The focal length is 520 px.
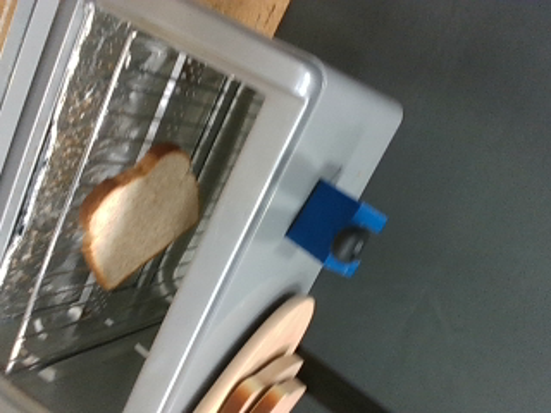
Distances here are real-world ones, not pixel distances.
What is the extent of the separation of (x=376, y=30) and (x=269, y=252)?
0.377 metres

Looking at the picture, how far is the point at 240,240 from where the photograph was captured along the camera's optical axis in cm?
31.9

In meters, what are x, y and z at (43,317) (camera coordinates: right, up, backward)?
(-0.211, -0.099, -0.466)

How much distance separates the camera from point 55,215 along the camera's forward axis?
1.416 ft

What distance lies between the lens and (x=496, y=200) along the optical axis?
1.844 feet

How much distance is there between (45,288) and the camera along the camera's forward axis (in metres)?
0.470

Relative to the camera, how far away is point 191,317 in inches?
13.19

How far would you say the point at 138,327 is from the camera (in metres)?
0.516

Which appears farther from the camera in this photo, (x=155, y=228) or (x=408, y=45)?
(x=408, y=45)

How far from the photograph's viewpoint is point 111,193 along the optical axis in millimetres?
354

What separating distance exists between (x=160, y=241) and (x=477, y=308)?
34.7 cm

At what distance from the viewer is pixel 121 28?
0.384 metres

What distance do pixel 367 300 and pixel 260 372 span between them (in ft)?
0.808

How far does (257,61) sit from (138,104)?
7.31 inches

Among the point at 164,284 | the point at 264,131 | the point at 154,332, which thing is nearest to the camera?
the point at 264,131

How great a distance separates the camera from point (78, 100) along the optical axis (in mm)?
385

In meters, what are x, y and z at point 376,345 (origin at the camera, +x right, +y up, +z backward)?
(0.109, -0.165, -0.621)

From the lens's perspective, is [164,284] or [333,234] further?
[164,284]

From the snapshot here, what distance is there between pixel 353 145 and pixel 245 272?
12.6 centimetres

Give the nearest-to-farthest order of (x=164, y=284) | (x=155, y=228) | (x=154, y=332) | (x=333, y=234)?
(x=333, y=234)
(x=155, y=228)
(x=154, y=332)
(x=164, y=284)

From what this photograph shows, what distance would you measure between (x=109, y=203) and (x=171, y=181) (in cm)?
5.7

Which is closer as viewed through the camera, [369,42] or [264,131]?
[264,131]

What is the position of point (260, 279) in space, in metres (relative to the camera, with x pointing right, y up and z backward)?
(-0.016, -0.054, -0.375)
